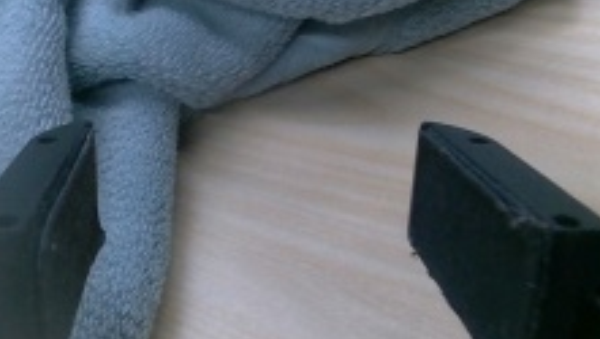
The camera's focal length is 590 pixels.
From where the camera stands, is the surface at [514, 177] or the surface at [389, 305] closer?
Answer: The surface at [514, 177]
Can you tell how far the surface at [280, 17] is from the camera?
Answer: 0.182 m
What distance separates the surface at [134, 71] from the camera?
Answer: 0.176 m
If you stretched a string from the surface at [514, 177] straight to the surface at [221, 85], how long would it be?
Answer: 0.118 m
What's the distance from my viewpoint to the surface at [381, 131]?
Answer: 0.181 m
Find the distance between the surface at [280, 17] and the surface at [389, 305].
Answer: 0.090 m
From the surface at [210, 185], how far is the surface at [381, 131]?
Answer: 0.053 m
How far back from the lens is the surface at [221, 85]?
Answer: 0.186 m
